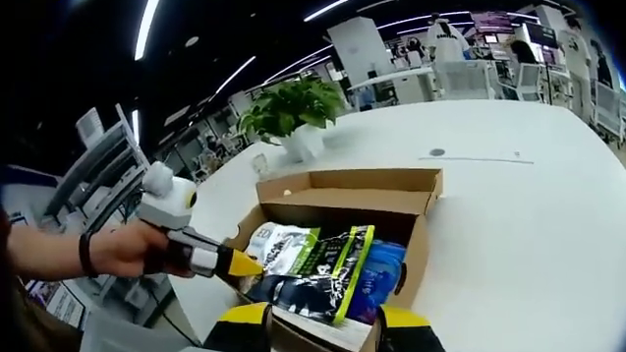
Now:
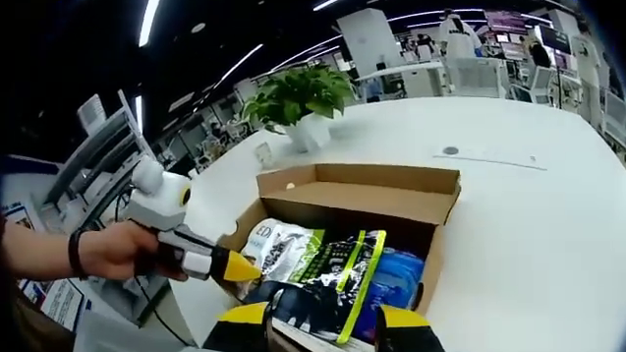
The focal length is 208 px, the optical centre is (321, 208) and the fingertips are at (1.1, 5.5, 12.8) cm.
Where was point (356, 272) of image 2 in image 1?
[348, 262]
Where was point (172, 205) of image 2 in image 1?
[181, 207]
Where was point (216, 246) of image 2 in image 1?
[221, 245]
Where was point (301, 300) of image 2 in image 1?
[299, 289]
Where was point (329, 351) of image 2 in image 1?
[325, 331]
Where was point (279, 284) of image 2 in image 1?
[280, 277]
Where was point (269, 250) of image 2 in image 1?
[270, 248]
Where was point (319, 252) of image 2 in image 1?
[316, 247]
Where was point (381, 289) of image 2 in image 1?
[371, 274]
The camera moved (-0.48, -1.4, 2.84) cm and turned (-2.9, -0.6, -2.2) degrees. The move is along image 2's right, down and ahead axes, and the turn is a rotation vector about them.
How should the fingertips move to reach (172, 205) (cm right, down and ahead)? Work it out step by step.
In image 1: (181, 207)
Lens distortion: significant, but it mostly cancels in the depth
With the camera's turn undone = (181, 207) rotated by (2.9, 0.6, 2.2) degrees = (184, 191)
Disparity in y = 191 − 205 = -14 px
Pixels from centre = 191 − 208 = -17 px
Depth = (focal length × move down − pixels from centre × move ahead) / disparity = (208 × (-1.4) − (-17) × 2.84) / (-14) = (-291.2 − (-48.28)) / (-14) = -242.92 / (-14) = 17.4 cm
Right of the camera ≈ -15.4 cm
Down from the camera ≈ -0.3 cm
From the fingertips = (right, down, depth) − fingertips = (-15.4, -0.3, 17.4) − (1.1, 5.5, 12.8) = (-16.5, -5.8, 4.6) cm
Would closing now pinch that exact spot? no
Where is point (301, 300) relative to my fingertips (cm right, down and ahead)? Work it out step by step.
In image 1: (299, 289)
Lens distortion: too large to triangulate
Depth ≈ 18.6 cm
Right of the camera ≈ -2.0 cm
Down from the camera ≈ 8.9 cm
From the fingertips = (right, down, depth) − fingertips = (-2.0, 8.9, 18.6) − (1.1, 5.5, 12.8) = (-3.1, 3.4, 5.8) cm
Would closing now pinch that exact spot? no
